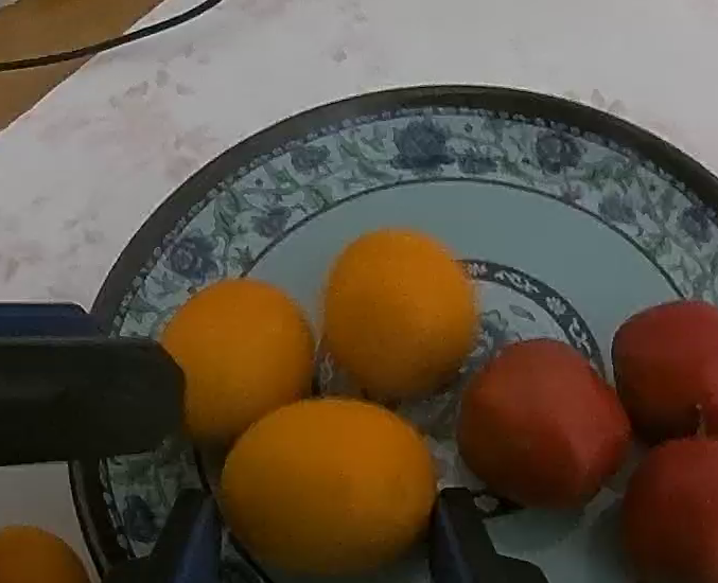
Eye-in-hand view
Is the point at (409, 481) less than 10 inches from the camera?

yes

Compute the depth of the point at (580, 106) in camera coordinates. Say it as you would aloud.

seven inches

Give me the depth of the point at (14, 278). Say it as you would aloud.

seven inches

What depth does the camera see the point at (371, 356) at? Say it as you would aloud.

five inches

